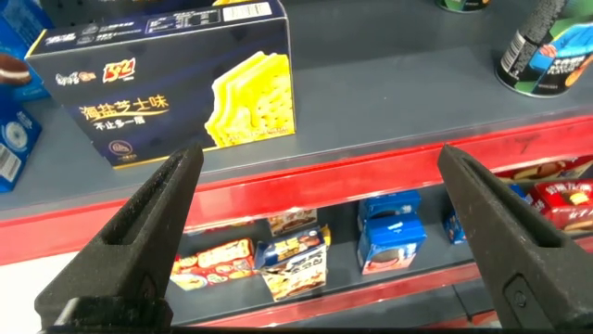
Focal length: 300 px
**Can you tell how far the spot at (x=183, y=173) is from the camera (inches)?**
4.2

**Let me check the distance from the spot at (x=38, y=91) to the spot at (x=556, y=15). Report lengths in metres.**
0.504

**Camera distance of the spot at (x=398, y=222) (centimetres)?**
52.9

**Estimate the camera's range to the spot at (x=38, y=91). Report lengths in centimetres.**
33.4

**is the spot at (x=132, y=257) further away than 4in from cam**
Nope

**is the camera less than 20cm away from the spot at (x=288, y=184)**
Nope

